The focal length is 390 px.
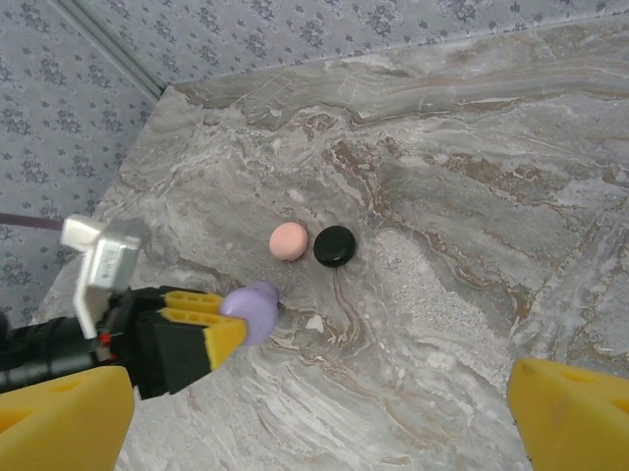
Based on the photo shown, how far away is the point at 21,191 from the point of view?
67.1 cm

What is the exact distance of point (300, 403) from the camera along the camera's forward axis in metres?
0.379

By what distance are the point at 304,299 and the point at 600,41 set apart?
0.436m

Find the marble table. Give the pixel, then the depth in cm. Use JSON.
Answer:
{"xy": [442, 245], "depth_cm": 39.2}

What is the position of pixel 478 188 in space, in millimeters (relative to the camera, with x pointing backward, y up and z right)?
(-403, 50, 171)

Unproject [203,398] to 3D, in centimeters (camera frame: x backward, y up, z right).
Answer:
(-42.9, -18.3, -12.6)

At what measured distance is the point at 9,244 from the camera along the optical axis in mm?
662

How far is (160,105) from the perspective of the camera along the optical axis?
31.40 inches

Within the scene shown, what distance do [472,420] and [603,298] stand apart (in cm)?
14.7

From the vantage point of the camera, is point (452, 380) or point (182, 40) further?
point (182, 40)

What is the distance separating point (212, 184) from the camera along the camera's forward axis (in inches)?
23.54

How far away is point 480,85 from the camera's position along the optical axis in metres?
0.464

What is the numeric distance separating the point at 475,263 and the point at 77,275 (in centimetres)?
62.4

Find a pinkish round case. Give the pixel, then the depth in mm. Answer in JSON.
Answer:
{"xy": [287, 241], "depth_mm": 456}

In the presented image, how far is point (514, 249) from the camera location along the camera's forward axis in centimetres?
35.9

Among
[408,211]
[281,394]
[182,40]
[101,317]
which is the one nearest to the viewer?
[101,317]

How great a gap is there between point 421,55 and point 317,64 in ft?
0.572

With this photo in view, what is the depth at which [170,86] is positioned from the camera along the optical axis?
818mm

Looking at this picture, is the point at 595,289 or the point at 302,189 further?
the point at 302,189
